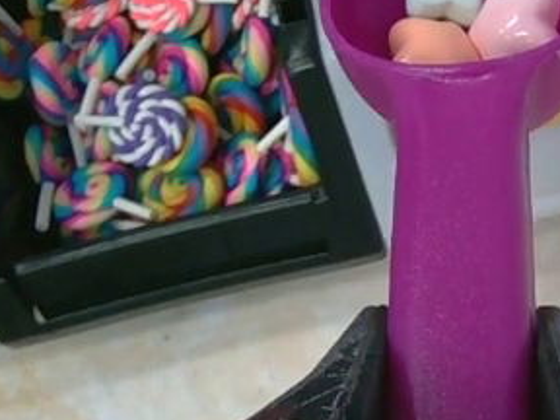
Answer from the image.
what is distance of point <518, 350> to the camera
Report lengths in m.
Estimated at 0.12 m.

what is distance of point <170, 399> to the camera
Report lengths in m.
Estimated at 0.29 m.

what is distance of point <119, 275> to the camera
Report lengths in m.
Estimated at 0.26 m.

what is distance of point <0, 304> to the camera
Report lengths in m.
Estimated at 0.27 m.

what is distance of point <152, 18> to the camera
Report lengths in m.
Estimated at 0.28 m.

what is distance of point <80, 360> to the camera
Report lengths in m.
Estimated at 0.30 m.

